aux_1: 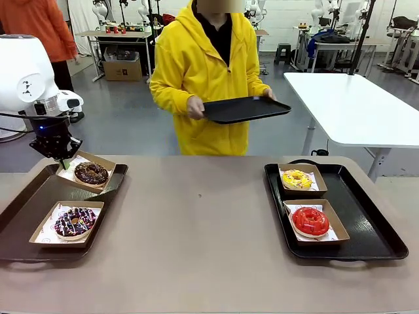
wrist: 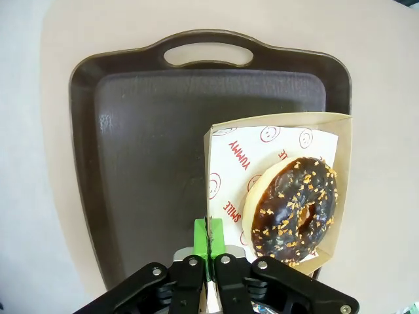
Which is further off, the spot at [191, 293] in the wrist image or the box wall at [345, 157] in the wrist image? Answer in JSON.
{"result": "box wall at [345, 157] in the wrist image"}

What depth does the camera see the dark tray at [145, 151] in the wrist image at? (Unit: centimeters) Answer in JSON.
{"result_cm": 24.8}

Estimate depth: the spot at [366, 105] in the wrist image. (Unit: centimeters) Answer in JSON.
{"result_cm": 22.7}

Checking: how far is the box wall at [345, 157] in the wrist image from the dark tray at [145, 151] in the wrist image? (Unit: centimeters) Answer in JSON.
{"result_cm": 20.2}

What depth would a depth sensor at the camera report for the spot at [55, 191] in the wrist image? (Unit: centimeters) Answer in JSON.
{"result_cm": 26.7}

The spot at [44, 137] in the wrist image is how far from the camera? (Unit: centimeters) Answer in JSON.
{"result_cm": 24.8}

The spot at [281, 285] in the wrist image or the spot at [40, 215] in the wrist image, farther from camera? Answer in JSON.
{"result": "spot at [40, 215] in the wrist image"}

